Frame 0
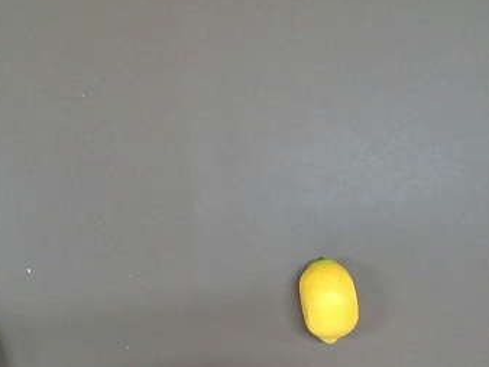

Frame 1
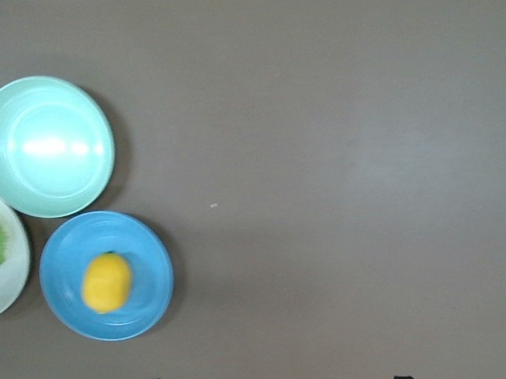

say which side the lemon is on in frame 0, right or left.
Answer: Right.
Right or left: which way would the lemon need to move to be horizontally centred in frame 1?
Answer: Right.
